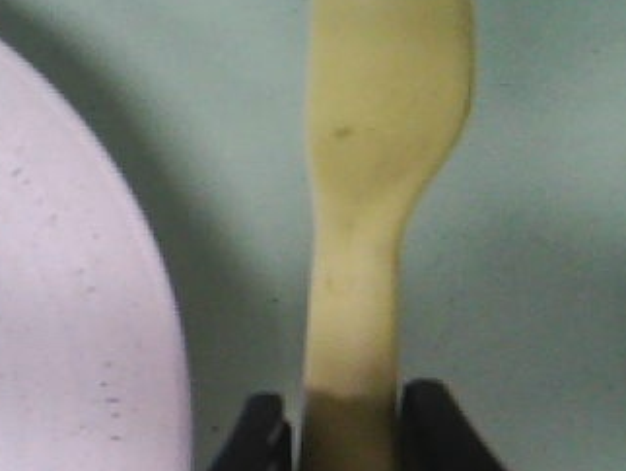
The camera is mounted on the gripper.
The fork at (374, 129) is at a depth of 0.127 meters.
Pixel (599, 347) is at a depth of 0.213 meters.
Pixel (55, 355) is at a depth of 0.210 meters.
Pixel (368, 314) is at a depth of 0.118 meters.
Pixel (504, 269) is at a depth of 0.214 meters.
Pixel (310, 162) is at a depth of 0.130 meters.
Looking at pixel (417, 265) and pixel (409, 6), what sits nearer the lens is pixel (409, 6).
